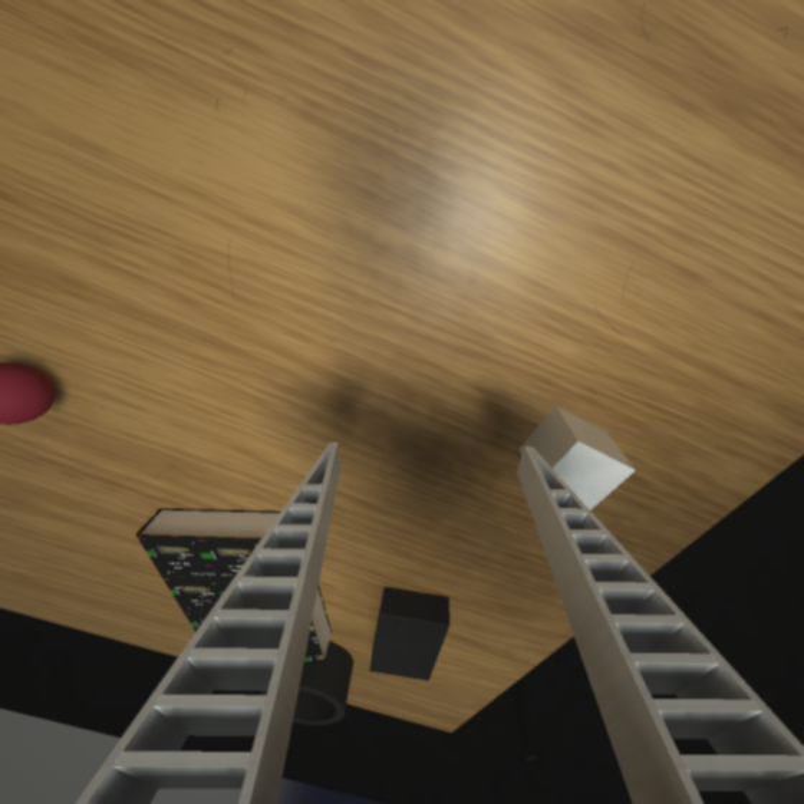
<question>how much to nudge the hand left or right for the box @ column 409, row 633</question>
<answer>left: 5 mm</answer>
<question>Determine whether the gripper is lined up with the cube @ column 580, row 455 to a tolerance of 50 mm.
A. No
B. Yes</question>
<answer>A</answer>
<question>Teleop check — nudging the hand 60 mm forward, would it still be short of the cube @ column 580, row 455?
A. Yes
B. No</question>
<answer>B</answer>
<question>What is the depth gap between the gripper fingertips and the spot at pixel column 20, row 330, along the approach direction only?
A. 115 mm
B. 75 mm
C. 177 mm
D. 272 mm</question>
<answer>A</answer>
